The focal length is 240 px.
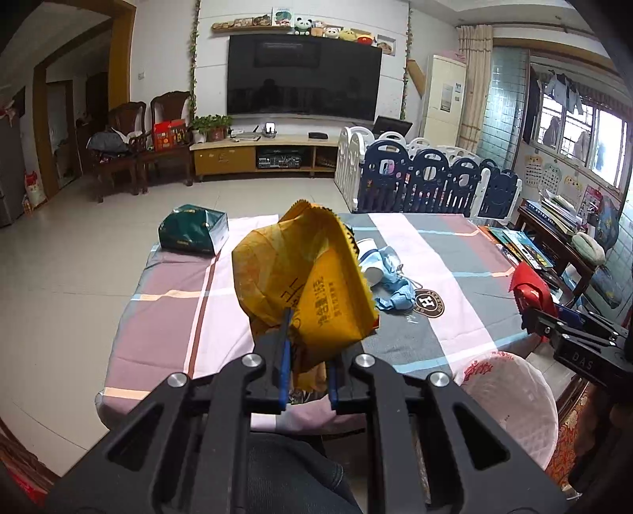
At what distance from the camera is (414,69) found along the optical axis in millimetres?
2111

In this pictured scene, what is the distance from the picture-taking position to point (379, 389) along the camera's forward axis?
0.202 ft

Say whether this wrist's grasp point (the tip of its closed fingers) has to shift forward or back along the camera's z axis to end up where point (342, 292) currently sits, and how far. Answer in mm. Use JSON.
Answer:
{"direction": "back", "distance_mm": 44}

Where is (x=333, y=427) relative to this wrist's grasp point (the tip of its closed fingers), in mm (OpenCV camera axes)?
(36, 197, 133)

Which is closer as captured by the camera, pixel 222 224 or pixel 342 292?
pixel 342 292

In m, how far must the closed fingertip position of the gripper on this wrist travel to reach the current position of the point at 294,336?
0.038

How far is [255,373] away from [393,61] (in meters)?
3.207

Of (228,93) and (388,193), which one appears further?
(228,93)

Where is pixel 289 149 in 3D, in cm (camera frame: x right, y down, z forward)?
(-17.1, -103.5, 224.7)

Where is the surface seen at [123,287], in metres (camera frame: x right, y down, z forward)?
(-1.031, 0.187, 1.077)

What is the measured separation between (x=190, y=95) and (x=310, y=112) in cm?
137.2

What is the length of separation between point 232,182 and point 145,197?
3.011ft

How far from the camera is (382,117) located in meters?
2.355

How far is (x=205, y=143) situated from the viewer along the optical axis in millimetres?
2076

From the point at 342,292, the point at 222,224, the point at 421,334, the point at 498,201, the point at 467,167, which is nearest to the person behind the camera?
the point at 342,292

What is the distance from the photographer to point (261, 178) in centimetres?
234.6

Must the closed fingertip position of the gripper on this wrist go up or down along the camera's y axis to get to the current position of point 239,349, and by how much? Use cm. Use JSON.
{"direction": "down", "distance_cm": 10.4}

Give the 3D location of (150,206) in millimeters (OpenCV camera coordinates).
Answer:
(-1401, -427, 1837)

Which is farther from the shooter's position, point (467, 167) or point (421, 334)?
point (467, 167)

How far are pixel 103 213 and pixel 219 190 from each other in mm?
1247

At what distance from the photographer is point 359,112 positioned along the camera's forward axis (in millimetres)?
2401

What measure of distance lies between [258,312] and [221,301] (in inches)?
12.35

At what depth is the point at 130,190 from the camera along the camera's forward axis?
2.156m

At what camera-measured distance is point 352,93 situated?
7.398 ft

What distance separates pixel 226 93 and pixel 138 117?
3.658 ft

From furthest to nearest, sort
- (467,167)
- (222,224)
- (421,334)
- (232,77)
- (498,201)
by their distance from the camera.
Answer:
1. (232,77)
2. (498,201)
3. (467,167)
4. (222,224)
5. (421,334)

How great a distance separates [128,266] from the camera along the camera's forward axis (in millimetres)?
1209
